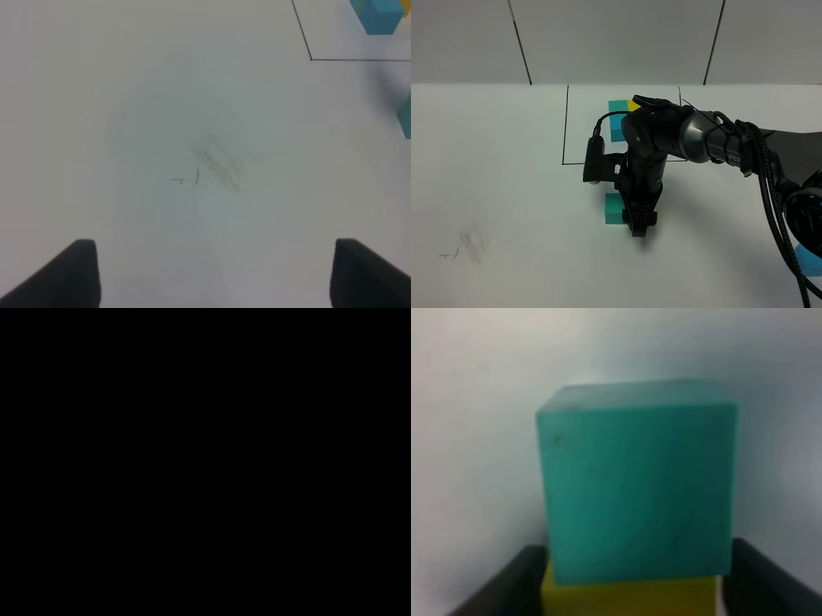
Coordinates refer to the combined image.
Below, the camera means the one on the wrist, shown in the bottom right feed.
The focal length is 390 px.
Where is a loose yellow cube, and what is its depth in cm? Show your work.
Pixel: (628, 601)
Edges: (541, 587), (717, 587)
Apparent span = 717 − 541 = 176 px
Actual span ≈ 4.4 cm
Depth = focal length × actual span ÷ apparent span = 390 × 4.4 ÷ 176 = 9.8 cm
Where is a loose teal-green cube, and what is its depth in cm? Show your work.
Pixel: (636, 493)
Edges: (544, 486), (733, 474)
Apparent span = √((733 − 544)² + (486 − 474)²) = 189 px
Actual span ≈ 4.3 cm
Depth = focal length × actual span ÷ apparent span = 390 × 4.3 ÷ 189 = 8.9 cm
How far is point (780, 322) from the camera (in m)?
0.120
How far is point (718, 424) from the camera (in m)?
0.086
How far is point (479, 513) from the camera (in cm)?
13.6
